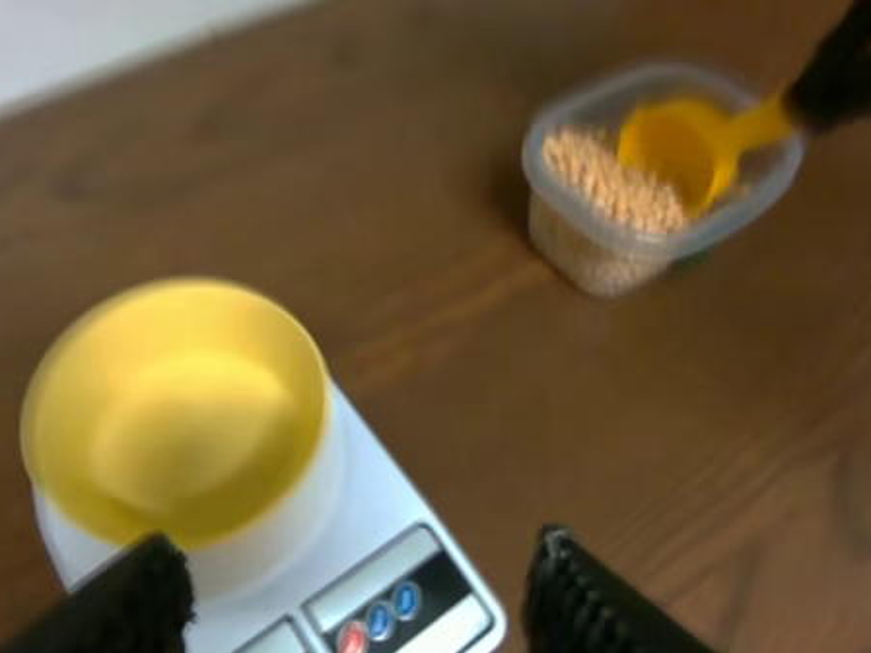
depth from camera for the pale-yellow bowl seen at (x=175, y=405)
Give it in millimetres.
293 millimetres
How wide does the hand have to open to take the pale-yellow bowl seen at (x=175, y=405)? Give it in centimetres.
11.7 centimetres
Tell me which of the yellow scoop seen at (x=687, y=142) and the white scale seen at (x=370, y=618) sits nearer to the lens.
The white scale
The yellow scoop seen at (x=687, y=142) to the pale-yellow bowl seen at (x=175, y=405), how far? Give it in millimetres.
306 millimetres
